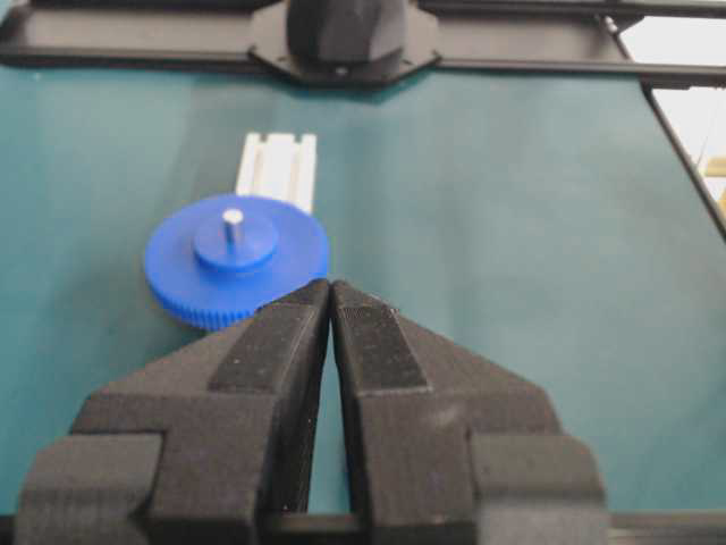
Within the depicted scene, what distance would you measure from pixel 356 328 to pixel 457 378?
0.097ft

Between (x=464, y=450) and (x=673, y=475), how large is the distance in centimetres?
33.3

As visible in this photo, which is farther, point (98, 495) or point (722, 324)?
point (722, 324)

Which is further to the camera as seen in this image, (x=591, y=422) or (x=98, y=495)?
(x=591, y=422)

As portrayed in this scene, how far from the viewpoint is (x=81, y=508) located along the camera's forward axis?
0.077m

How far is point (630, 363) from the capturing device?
1.398 feet

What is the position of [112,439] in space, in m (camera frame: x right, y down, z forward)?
(-0.029, 0.021, 0.087)

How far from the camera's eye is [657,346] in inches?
17.22

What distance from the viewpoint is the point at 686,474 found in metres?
0.372

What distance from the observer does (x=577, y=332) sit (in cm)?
44.4

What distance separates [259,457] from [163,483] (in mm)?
12

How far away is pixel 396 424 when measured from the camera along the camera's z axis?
3.55 inches

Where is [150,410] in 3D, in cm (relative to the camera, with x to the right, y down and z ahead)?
(-2.6, 1.8, 9.2)

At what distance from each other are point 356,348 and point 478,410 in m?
0.030

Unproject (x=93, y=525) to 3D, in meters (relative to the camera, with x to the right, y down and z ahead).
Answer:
(-0.027, 0.027, 0.076)

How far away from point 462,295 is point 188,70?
368mm

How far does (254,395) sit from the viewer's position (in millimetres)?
97

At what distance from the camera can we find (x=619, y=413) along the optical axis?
1.309 ft

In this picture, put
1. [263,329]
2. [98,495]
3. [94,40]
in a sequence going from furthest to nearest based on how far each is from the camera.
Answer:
[94,40]
[263,329]
[98,495]

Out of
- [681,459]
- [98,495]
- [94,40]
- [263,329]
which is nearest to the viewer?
[98,495]

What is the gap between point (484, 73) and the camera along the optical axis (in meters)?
0.696
